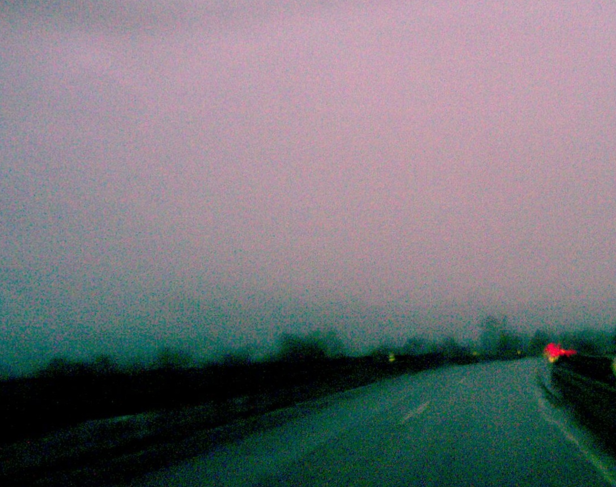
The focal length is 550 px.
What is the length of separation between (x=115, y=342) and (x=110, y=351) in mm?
180

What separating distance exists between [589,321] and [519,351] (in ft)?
222

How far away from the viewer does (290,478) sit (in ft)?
21.1

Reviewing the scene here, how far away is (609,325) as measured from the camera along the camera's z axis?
9.25 m

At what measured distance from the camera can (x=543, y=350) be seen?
1034 inches

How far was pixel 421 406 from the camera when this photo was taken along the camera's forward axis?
44.0 feet

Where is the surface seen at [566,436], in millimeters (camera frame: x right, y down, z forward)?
(4286, 3125, 8228)

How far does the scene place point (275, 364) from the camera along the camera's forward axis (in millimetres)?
19645

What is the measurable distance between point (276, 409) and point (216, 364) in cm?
285

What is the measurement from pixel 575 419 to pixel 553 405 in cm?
307

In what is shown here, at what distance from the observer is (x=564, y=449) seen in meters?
7.00

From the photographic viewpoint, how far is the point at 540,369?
85.9 feet

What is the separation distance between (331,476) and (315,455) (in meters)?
1.39

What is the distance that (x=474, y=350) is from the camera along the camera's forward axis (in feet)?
174

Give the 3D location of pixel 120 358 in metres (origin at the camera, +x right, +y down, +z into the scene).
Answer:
(-3.14, 2.04, 10.70)

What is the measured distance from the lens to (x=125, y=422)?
10.4m

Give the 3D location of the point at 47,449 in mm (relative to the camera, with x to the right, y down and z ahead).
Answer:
(-3741, 3055, 9107)

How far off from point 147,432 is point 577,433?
7.61 metres
